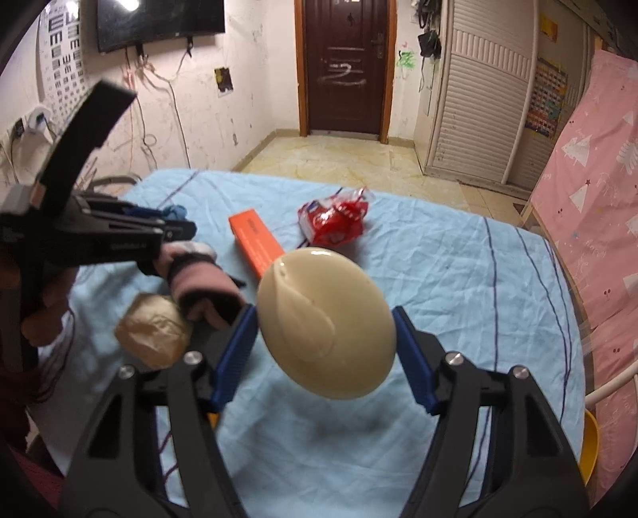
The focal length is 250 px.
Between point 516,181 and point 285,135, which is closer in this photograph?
point 516,181

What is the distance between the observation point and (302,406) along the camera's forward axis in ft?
0.376

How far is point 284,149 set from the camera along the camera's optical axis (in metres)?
2.098

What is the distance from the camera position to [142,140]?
2.674 feet

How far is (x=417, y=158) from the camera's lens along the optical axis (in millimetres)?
1968

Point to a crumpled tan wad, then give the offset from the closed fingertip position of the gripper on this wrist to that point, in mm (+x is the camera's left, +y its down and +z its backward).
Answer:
(154, 337), offset (97, 12, 21)

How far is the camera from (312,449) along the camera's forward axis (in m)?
0.097

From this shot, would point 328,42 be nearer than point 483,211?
No

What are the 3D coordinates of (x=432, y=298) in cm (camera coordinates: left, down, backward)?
(-7.9, 3.4, -16.3)

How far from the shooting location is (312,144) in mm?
2148

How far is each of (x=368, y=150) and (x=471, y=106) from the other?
1028 mm

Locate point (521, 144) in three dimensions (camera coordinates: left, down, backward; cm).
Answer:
(-158.4, -85.4, -133.8)

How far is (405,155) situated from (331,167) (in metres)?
0.749

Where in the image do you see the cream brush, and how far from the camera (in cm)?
[325,323], 9.1 cm

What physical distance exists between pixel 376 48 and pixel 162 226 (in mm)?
2378

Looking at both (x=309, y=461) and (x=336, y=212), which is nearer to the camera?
(x=309, y=461)

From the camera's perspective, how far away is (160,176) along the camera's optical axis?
301 millimetres

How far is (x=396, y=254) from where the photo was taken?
19.1 centimetres

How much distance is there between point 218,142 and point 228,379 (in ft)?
5.674
